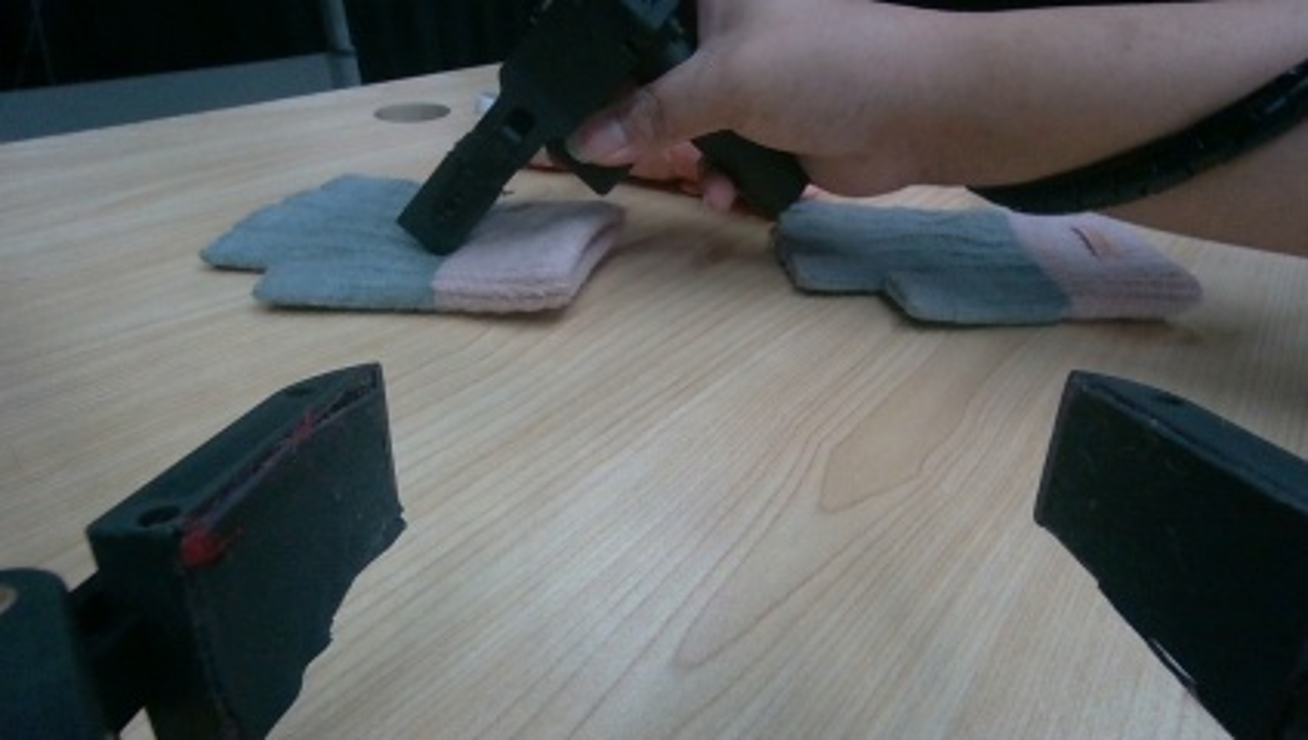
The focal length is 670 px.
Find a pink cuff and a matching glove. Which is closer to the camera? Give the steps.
Pink cuff: at (522, 257), depth ≈ 24.7 cm
Matching glove: at (954, 263), depth ≈ 27.5 cm
Comparison: 24.7 < 27.5
Answer: pink cuff
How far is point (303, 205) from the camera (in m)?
0.296
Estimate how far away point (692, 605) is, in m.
0.150
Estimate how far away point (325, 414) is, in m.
0.076
